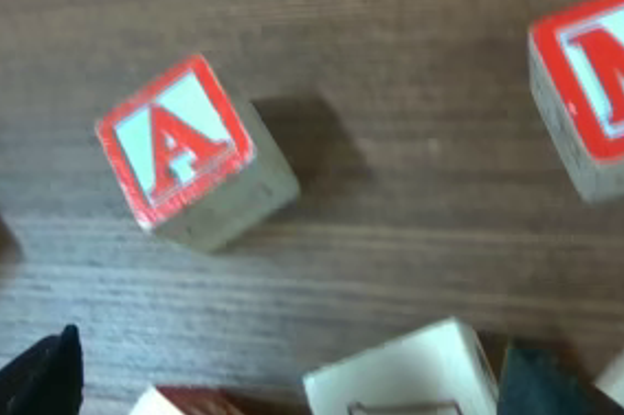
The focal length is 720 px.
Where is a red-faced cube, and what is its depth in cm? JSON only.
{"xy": [205, 178], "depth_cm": 14.6}
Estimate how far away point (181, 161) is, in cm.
14.9
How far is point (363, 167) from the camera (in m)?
0.168
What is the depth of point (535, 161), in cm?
15.5
